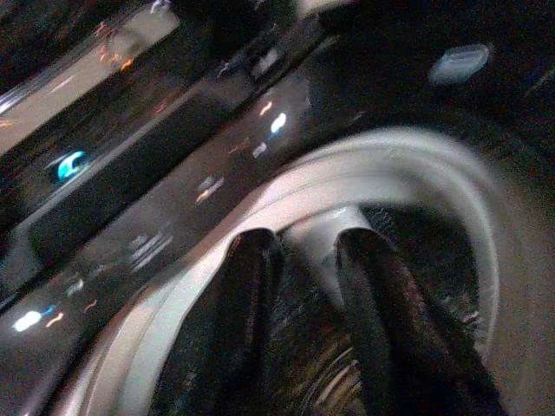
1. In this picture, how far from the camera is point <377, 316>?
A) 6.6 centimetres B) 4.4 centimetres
A
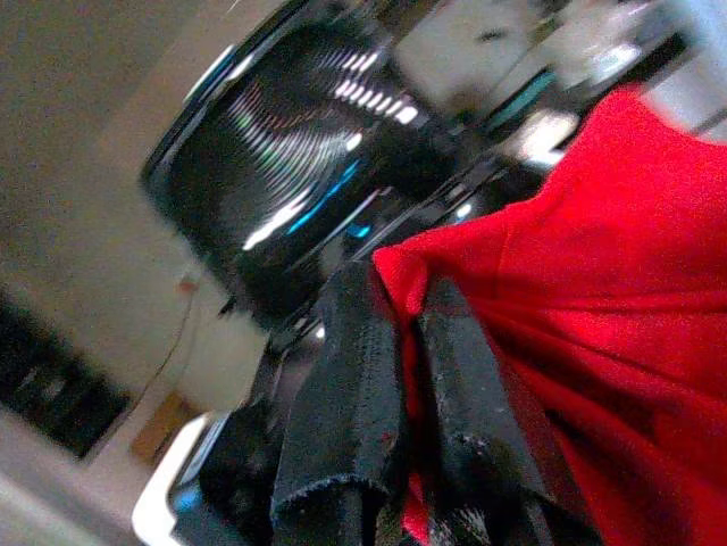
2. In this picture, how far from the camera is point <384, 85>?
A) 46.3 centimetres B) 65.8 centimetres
B
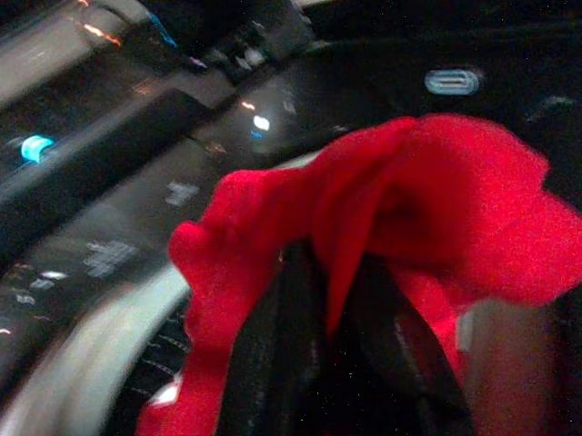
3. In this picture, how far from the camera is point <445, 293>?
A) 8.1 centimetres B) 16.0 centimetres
A
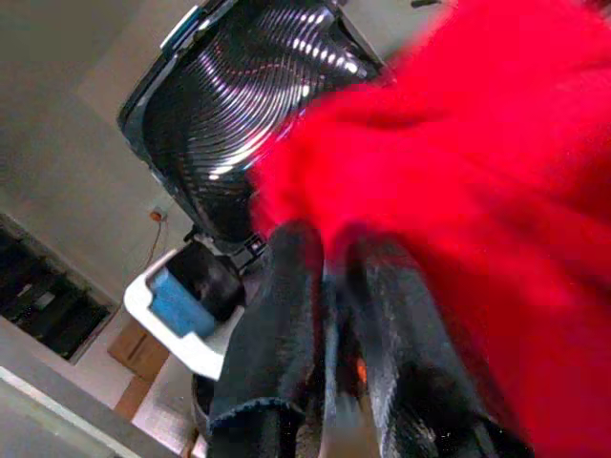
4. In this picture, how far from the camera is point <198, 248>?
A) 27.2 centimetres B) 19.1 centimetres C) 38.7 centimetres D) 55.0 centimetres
B
